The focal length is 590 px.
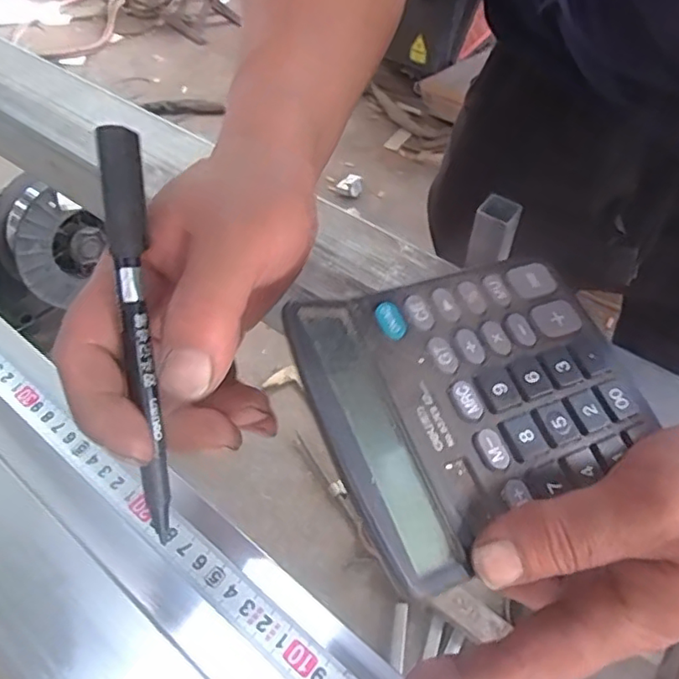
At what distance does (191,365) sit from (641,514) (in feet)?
0.484

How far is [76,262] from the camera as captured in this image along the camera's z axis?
3.733 ft

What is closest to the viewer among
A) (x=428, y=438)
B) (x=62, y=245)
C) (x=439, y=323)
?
(x=428, y=438)

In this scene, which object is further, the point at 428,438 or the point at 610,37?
the point at 610,37

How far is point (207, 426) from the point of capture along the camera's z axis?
0.219 meters

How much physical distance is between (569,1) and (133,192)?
1.023ft

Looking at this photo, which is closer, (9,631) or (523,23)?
(9,631)

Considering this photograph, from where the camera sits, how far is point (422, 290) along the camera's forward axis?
0.847 feet

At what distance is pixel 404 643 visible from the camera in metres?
0.972

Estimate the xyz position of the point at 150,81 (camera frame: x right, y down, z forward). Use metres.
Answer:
(-0.704, -0.961, 2.220)

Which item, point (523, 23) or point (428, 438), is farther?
point (523, 23)

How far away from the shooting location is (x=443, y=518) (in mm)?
210

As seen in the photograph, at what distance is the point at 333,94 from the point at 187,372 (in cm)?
18.0

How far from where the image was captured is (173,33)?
2.443m

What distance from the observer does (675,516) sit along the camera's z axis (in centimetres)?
17.4

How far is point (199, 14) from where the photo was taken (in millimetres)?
2499

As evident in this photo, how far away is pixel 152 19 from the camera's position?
2.519 m

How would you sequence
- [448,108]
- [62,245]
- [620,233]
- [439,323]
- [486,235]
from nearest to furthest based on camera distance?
[439,323] < [486,235] < [620,233] < [62,245] < [448,108]

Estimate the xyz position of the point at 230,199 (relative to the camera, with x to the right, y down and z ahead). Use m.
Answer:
(-0.039, -0.050, 0.213)

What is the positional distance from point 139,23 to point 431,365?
9.154ft

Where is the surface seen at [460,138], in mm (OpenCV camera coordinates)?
(124, -205, 602)

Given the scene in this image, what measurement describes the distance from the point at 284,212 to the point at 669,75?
279 millimetres

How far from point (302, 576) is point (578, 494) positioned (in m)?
0.929
